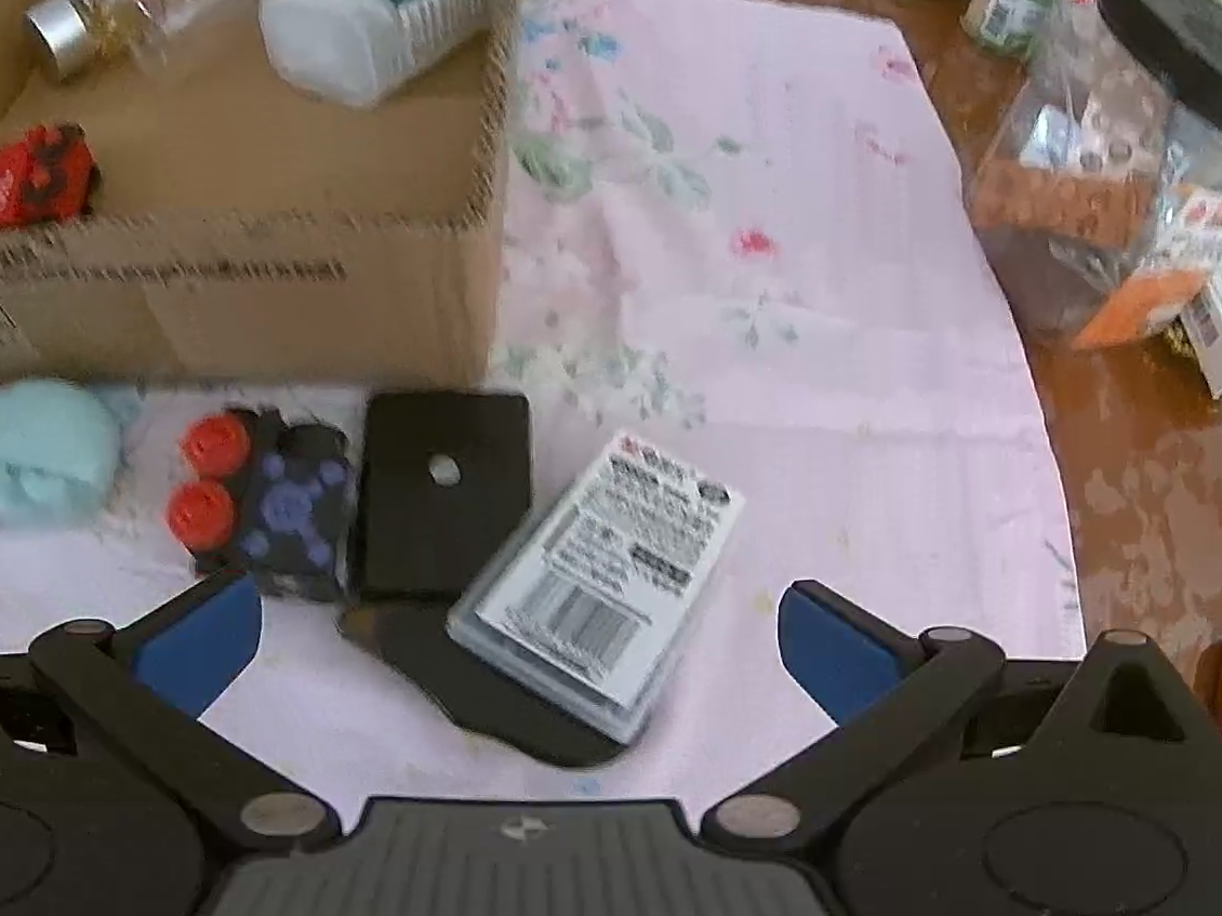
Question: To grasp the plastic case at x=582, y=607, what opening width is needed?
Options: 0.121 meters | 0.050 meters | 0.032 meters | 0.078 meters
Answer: 0.050 meters

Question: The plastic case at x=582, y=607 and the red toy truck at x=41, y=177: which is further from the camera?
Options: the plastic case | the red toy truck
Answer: the red toy truck

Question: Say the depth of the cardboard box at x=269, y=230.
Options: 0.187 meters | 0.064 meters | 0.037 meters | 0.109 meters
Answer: 0.187 meters

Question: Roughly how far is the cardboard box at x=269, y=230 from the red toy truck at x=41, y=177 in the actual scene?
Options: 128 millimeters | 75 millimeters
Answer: 128 millimeters

